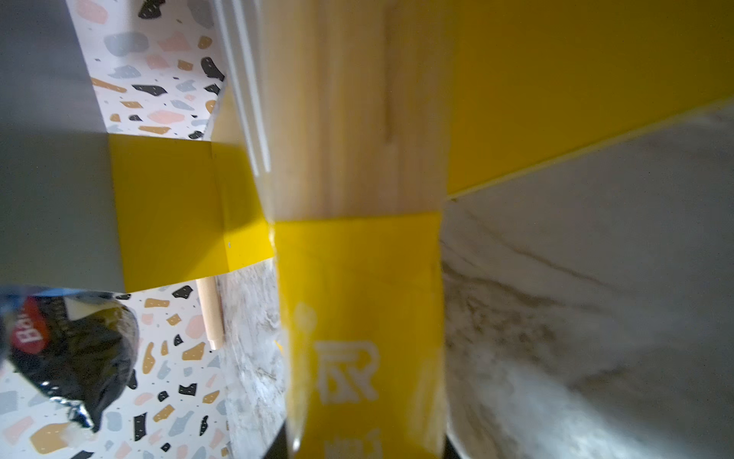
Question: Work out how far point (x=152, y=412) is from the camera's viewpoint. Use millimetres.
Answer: It's 618 millimetres away.

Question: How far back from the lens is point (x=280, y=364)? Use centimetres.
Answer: 29.6 centimetres, roughly.

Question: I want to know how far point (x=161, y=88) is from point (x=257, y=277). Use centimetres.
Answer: The distance is about 34.4 centimetres.

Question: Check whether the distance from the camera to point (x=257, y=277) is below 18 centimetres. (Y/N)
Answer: N

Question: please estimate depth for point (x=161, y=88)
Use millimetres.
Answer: Approximately 418 millimetres.

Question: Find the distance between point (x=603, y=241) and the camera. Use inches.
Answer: Somewhere near 2.9 inches.

